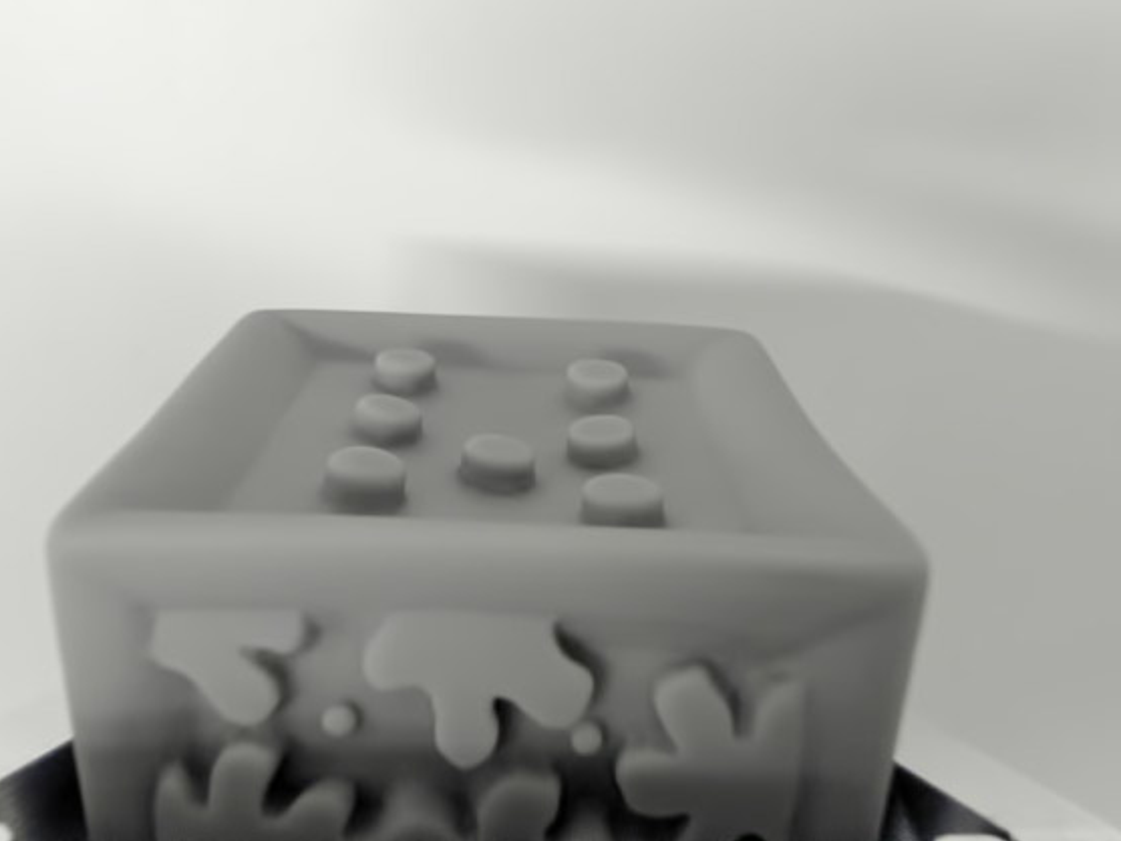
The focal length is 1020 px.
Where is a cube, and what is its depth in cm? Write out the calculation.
Position in the image: (484, 580)
Edge pixels: (51, 577), (924, 577)
Span in pixels = 924 − 51 = 873 px
Real span ≈ 5.9 cm
Depth = focal length × real span / span in pixels = 1020 × 5.9 / 873 = 6.9 cm
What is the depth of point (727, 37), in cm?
15.0
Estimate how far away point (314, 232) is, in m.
0.159
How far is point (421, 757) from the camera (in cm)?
7.5
